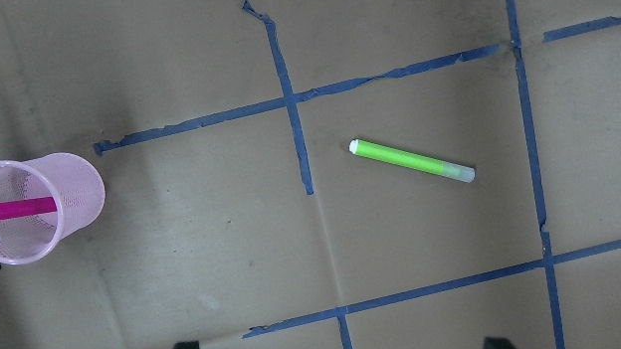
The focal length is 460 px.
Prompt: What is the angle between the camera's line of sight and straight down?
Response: 9 degrees

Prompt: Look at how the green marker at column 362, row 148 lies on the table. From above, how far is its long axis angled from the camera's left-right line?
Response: 14 degrees

